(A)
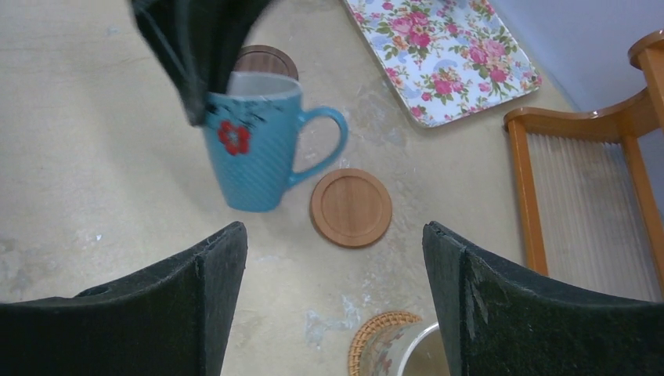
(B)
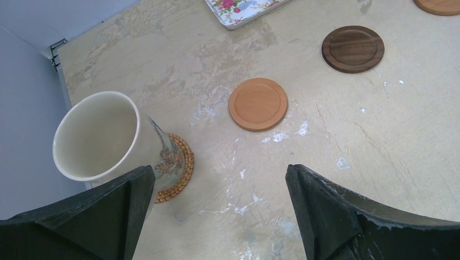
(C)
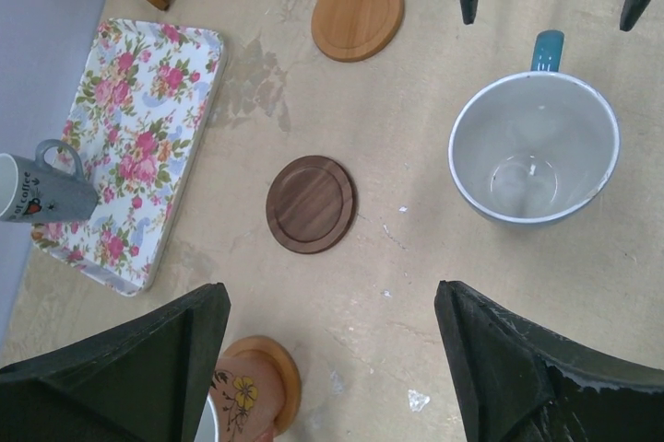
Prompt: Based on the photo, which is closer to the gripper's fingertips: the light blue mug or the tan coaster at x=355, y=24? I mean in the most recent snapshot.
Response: the tan coaster

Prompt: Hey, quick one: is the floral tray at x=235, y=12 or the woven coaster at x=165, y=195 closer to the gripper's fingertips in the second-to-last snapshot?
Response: the woven coaster

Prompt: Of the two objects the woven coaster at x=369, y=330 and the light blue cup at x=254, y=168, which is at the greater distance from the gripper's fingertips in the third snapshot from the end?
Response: the woven coaster

